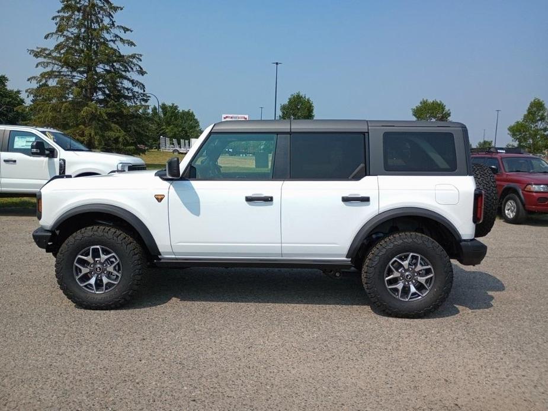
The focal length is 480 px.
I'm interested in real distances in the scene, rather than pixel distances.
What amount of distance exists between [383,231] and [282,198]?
3.70 ft

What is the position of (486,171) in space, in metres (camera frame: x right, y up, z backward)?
(2.32, 0.37, -5.19)

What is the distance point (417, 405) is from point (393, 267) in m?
1.67

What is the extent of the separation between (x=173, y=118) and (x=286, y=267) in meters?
59.0

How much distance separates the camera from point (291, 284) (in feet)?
19.0

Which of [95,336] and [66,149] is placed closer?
[95,336]

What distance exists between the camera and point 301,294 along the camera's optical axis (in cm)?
539

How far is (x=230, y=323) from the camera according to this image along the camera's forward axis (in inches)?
175

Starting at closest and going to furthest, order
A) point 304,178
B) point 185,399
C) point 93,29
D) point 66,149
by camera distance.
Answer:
point 185,399 < point 304,178 < point 66,149 < point 93,29

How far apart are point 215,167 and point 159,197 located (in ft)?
2.05

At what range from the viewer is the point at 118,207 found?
15.4 feet

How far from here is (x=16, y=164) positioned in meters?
10.6

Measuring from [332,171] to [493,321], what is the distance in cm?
213

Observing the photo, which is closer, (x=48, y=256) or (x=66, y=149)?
(x=48, y=256)

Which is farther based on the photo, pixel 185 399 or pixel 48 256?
pixel 48 256

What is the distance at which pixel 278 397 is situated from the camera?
10.3 feet

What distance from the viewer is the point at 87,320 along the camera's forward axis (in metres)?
4.46

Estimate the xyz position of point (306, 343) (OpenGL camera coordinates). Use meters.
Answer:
(0.28, -1.16, -4.03)

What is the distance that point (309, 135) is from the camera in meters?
4.77

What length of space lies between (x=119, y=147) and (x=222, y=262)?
19441 millimetres

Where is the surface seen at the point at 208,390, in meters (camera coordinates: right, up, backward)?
(-0.45, -1.25, -3.23)

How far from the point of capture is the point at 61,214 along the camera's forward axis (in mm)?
4738

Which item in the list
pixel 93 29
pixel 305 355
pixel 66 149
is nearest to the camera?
pixel 305 355
